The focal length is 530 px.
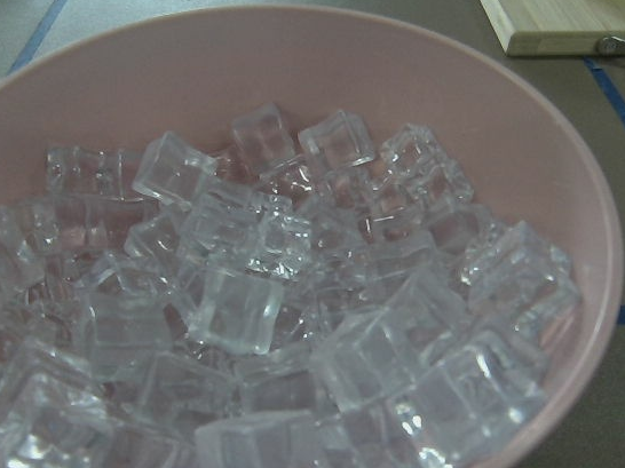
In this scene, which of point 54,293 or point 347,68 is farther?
point 347,68

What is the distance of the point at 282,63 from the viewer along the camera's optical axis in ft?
0.740

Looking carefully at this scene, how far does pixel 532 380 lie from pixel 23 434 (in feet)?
0.378

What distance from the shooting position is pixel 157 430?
13.6 cm

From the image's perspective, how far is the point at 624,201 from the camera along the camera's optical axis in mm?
291

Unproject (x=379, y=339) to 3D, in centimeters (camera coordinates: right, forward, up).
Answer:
(1.8, 14.2, -2.8)

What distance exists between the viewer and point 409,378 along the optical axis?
13.4 centimetres

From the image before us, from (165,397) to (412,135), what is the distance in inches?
5.50

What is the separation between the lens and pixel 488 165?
203 mm

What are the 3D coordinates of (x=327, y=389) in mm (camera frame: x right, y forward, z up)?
(4, 147, -43)

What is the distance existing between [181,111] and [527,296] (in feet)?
0.499

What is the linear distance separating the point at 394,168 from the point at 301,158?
0.130 feet

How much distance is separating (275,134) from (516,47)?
9.49 inches

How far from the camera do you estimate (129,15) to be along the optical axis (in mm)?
427

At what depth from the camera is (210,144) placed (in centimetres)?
23.1

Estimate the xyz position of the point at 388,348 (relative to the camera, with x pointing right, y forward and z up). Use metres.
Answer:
(0.020, 0.140, -0.030)

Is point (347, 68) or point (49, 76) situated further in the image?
point (347, 68)

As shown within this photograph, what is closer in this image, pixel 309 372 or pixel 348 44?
pixel 309 372

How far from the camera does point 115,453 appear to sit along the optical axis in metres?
0.123

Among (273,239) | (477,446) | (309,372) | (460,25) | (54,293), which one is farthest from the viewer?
(460,25)

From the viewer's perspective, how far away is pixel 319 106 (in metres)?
0.233

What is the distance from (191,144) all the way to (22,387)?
12.8 centimetres

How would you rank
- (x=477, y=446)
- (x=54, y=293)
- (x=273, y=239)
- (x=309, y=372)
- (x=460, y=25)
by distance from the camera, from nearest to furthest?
(x=477, y=446)
(x=309, y=372)
(x=54, y=293)
(x=273, y=239)
(x=460, y=25)
